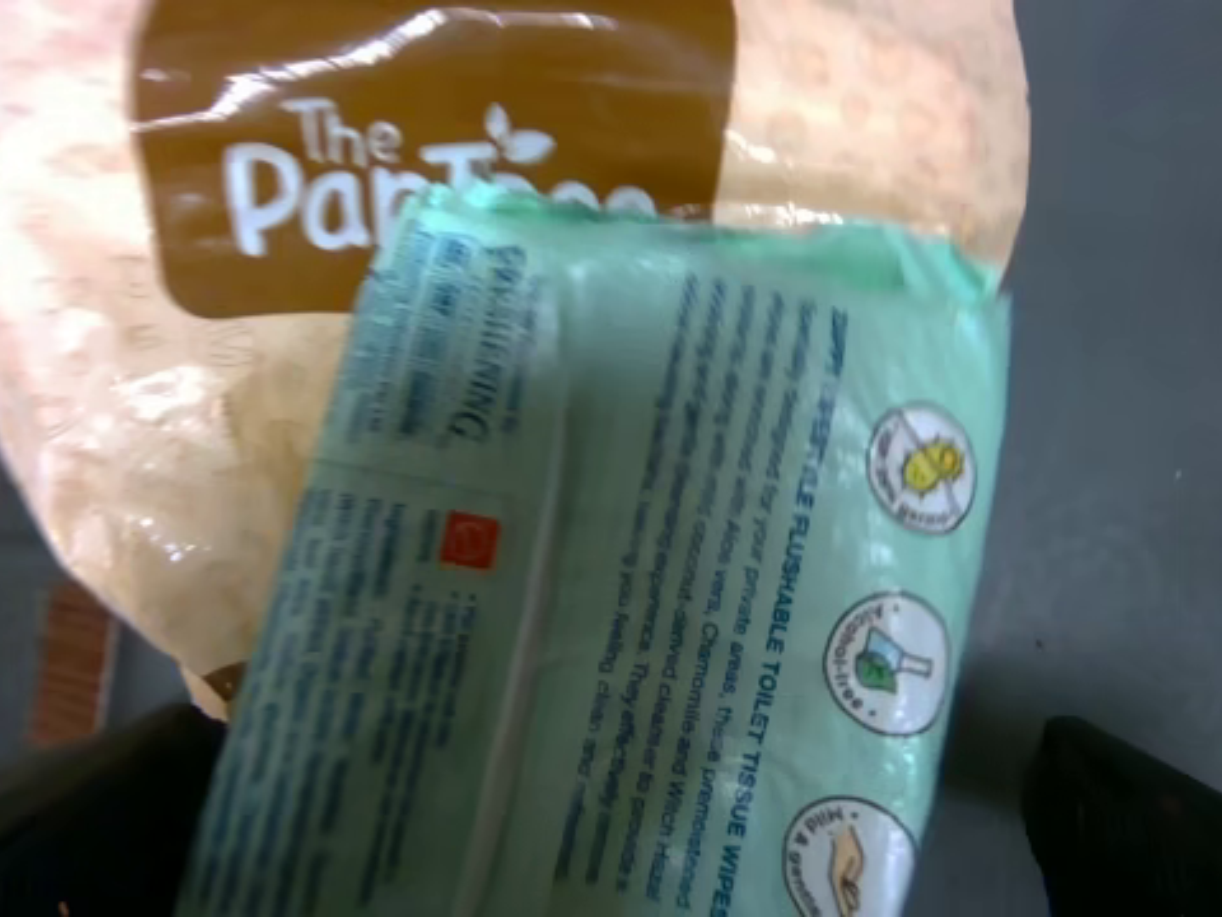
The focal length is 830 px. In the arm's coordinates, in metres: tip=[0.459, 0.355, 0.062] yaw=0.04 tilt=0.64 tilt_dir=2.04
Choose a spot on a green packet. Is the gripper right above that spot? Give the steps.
Green packet: pixel (599, 689)
Where the gripper would land: (612, 753)
Offset right in the image ≈ 0.004 m
Offset up in the image ≈ 0.011 m
Image right, in the arm's axes = (cos(yaw), sin(yaw)) = (cos(0.04), sin(0.04)) = (0.999, 0.040)
Image up, in the arm's axes = (-sin(yaw), cos(yaw)) = (-0.040, 0.999)
Move = offset right × image right + offset up × image up = 0.004 × (0.999, 0.040) + 0.011 × (-0.040, 0.999) = (0.004, 0.011) m
New position = tip + move = (0.459, 0.355) + (0.004, 0.011) = (0.463, 0.366) m
Length of the move = √(0.004² + 0.011²) = 0.012 m
Lined up (within 0.02 m)? 0.012 < 0.02, so yes
